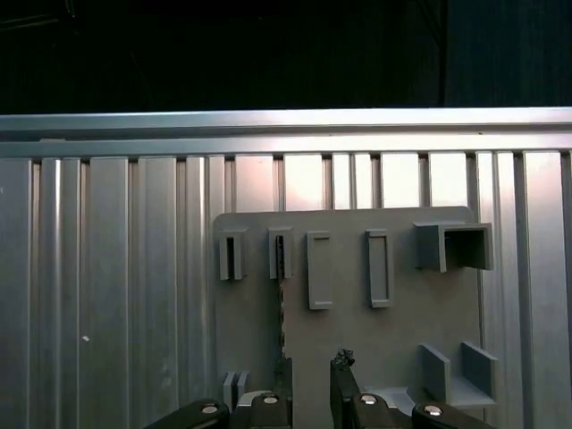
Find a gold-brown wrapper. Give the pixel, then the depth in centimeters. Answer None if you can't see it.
None

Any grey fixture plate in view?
yep

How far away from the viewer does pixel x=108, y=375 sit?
about 28.1cm

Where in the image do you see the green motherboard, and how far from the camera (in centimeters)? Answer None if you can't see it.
None

